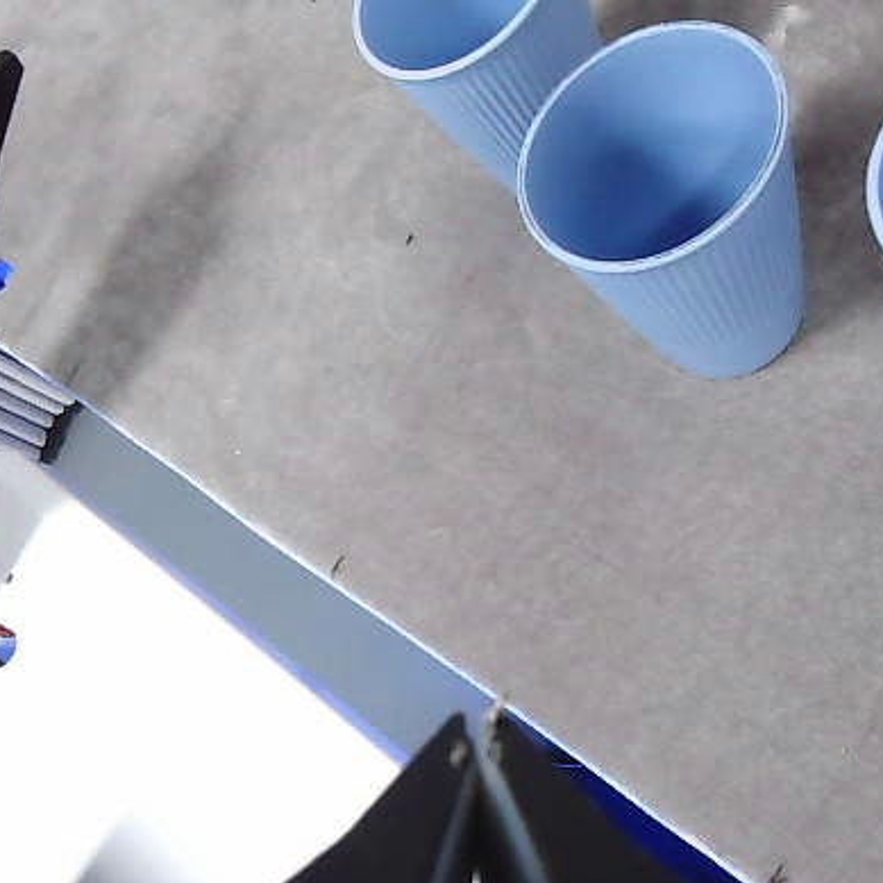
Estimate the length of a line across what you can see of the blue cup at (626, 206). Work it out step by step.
True size ≈ 7.9 cm
Endpoints: (526, 217), (794, 190)
Size in pixels = sqrt((794 - 526)^2 + (217 - 190)^2) = 269 px
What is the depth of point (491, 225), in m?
0.465
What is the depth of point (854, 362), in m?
0.370
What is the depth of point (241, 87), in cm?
57.2
